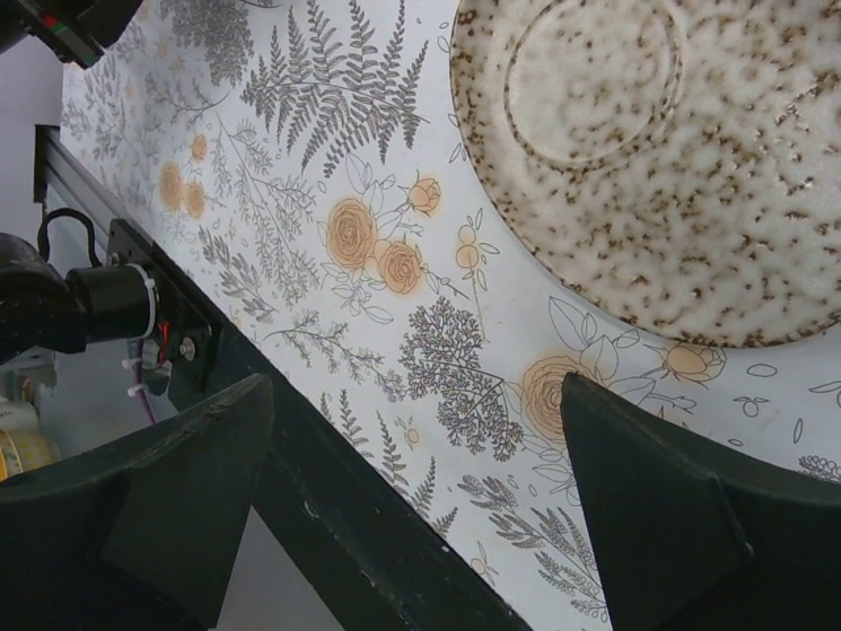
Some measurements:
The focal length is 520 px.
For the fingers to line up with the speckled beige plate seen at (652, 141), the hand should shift 8.2 cm to the right.
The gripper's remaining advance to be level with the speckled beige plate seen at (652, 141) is 8.4 cm.
